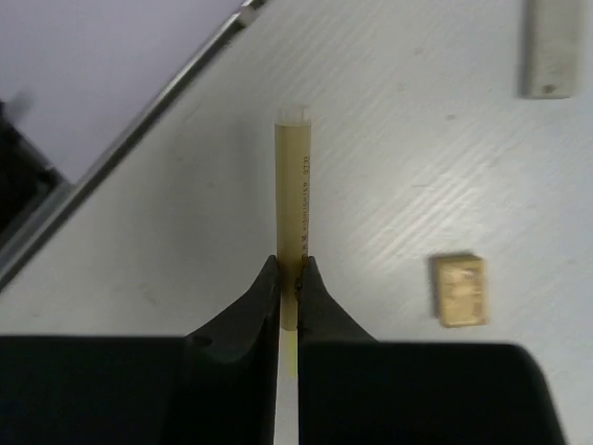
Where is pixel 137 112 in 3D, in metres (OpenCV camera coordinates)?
(-0.080, -0.056, 0.209)

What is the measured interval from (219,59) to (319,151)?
2.65 inches

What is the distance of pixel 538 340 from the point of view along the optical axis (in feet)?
0.661

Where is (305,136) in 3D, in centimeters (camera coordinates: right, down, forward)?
(0.3, -2.7, 13.1)

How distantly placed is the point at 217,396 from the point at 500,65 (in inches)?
7.80

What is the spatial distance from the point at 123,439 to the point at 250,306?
0.226 feet

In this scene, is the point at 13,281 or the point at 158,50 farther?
the point at 13,281

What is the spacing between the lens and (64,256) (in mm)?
224

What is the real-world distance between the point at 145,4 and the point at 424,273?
0.191m

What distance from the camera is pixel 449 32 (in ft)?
0.618

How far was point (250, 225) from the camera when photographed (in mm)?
210

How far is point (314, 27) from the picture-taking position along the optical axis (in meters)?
0.195

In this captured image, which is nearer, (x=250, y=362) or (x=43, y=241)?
(x=250, y=362)

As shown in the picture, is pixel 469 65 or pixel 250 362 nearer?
pixel 250 362

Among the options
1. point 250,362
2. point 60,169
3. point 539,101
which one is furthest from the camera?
point 60,169

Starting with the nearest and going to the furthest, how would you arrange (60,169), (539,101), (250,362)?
(250,362), (539,101), (60,169)

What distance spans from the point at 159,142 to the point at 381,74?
116mm

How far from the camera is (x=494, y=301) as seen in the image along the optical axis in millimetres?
201

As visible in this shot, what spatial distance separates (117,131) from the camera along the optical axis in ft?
0.692

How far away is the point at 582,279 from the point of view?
195mm

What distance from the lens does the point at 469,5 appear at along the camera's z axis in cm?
18.6

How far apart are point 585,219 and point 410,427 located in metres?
0.210

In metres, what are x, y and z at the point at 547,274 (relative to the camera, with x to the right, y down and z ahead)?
(0.124, 0.026, 0.197)
